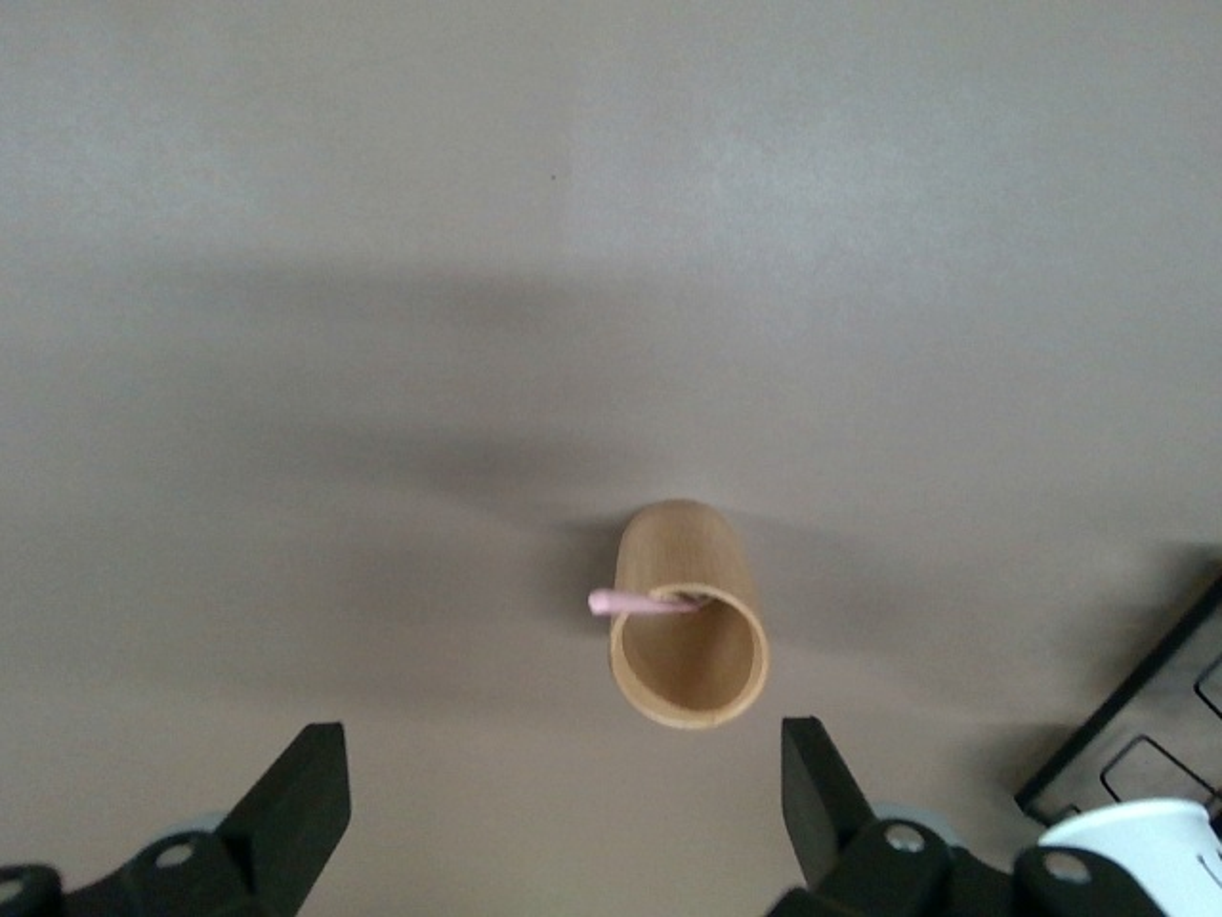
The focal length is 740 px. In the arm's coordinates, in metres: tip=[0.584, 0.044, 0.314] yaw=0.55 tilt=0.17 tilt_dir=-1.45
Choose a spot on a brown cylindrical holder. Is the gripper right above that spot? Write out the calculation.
Brown cylindrical holder: pixel (690, 669)
Going straight down, the gripper lands at: (629, 424)
Offset right in the picture ≈ 0.038 m
Offset up in the picture ≈ -0.130 m
Picture right, in the arm's axes = (cos(yaw), sin(yaw)) = (cos(0.55), sin(0.55)) = (0.853, 0.523)
Picture up, in the arm's axes = (-sin(yaw), cos(yaw)) = (-0.523, 0.853)
Move = offset right · picture right + offset up · picture up = 0.038 · (0.853, 0.523) + (-0.130) · (-0.523, 0.853) = (0.100, -0.091) m
Target = tip + move = (0.584, 0.044) + (0.100, -0.091) = (0.684, -0.047) m
Length of the move = √(0.100² + (-0.091)²) = 0.135 m
Lined up (within 0.02 m)? 0.135 ≥ 0.02, so no
